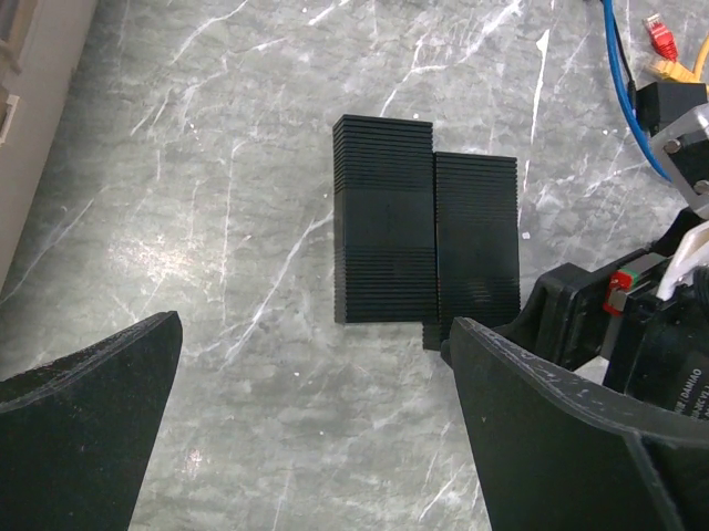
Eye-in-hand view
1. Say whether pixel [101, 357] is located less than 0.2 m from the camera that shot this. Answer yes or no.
yes
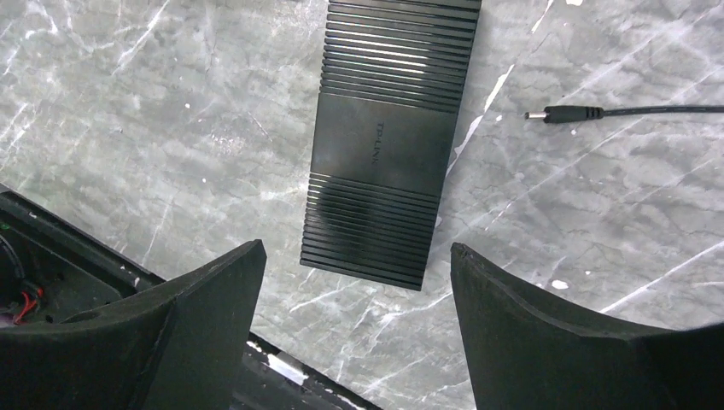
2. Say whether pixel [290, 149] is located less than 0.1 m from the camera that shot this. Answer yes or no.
no
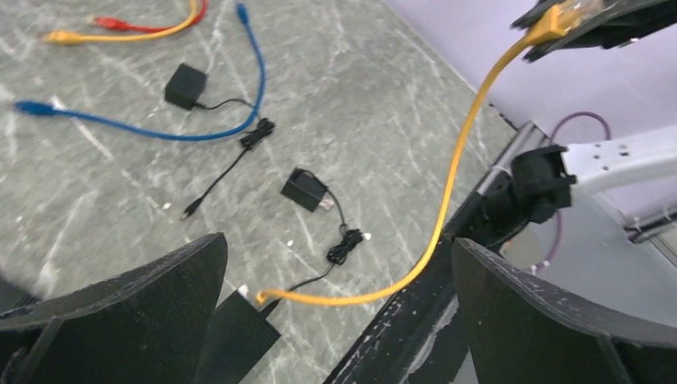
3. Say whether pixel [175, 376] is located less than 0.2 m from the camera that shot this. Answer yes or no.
yes
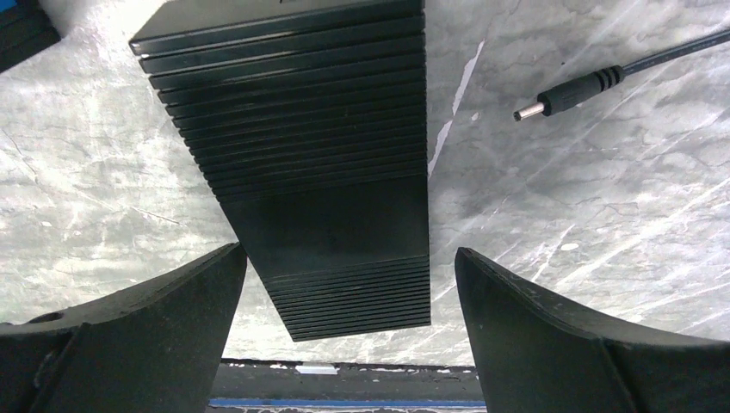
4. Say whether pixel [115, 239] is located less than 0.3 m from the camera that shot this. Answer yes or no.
yes
